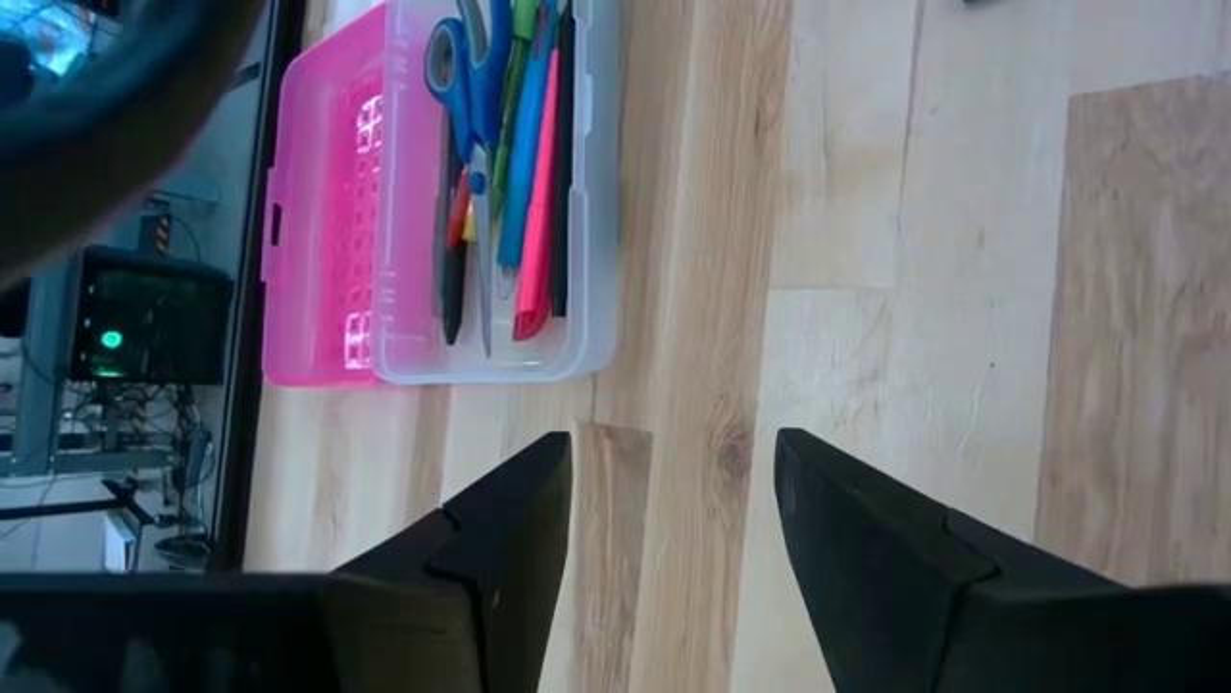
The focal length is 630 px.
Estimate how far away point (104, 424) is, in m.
2.531
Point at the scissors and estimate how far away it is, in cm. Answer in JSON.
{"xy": [468, 51], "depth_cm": 29.6}
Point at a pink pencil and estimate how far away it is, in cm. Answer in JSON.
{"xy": [535, 258], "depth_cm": 28.0}
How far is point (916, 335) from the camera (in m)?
0.197
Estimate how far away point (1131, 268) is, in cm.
16.5
